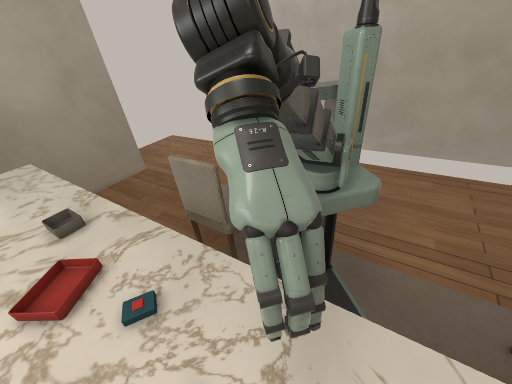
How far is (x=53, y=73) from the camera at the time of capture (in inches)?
96.67

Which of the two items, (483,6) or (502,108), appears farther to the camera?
(502,108)

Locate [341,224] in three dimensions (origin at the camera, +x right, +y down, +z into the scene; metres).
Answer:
(0.819, 0.311, 2.128)

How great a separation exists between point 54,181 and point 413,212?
290.0cm

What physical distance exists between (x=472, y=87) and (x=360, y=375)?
3.464 metres

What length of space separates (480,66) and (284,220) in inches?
142.47

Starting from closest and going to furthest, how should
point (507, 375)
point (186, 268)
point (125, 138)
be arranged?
point (186, 268), point (507, 375), point (125, 138)

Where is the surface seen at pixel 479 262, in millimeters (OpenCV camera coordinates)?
(1665, 525, 1656)

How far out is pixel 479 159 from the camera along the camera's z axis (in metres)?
2.826

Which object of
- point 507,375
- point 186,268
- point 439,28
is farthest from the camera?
point 439,28

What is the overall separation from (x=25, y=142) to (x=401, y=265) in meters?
3.815

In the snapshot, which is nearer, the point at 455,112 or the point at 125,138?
the point at 455,112

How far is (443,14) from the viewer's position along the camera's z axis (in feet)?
7.827

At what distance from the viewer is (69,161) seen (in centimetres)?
275.4

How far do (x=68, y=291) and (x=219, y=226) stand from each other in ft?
2.916

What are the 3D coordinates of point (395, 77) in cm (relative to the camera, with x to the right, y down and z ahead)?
(179.7, -147.5, 286.2)

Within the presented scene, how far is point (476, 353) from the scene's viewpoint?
3.909 feet

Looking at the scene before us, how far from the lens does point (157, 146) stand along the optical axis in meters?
4.520

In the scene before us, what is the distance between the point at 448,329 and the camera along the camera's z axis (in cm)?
129.8

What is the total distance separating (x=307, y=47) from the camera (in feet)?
10.563

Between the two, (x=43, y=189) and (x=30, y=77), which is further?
(x=30, y=77)

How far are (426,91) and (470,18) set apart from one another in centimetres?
72.5

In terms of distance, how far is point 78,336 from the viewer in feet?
1.819
